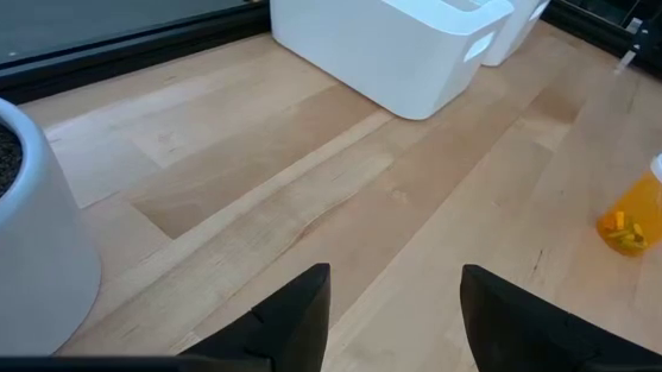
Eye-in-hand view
> Where would you grab the plant pot at pixel (39, 266), its right or left side, to pull it in toward the middle of the image?
right
> Would a gripper nudging the plant pot at pixel (39, 266) straight to the image's vertical midline push it right or left?
right
